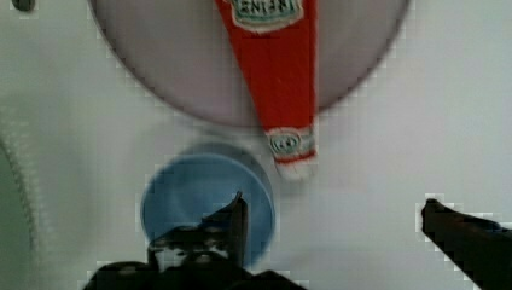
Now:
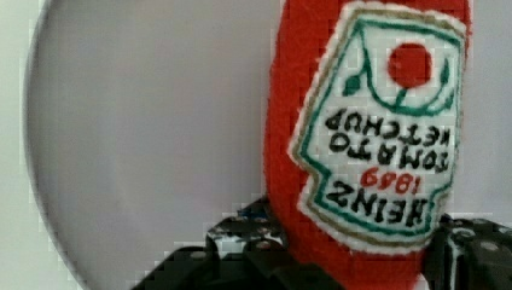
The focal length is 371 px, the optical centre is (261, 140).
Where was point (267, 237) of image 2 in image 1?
on the gripper
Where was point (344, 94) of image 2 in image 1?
out of view
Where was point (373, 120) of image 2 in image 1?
out of view
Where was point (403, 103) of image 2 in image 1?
out of view
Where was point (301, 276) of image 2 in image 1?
on the gripper
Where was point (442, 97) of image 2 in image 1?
out of view
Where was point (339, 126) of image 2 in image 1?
out of view
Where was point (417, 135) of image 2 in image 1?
out of view
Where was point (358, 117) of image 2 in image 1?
out of view
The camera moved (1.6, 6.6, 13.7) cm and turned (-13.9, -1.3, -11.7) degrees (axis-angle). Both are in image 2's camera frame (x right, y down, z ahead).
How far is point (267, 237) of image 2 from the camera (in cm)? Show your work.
In image 1: it moves with the camera, so can't triangulate
Depth ≈ 11.5 cm
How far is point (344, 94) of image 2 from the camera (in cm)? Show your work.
In image 1: out of view, so can't triangulate
Depth ≈ 11.1 cm
